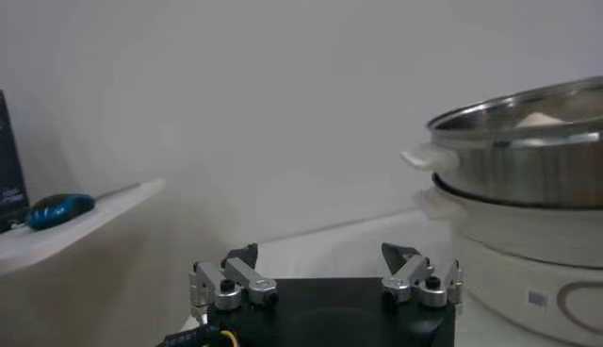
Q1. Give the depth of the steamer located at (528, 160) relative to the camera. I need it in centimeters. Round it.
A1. 26 cm

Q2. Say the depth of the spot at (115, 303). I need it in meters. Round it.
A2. 0.77 m

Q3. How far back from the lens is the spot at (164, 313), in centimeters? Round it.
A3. 77 cm

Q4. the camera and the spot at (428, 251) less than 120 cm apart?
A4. yes

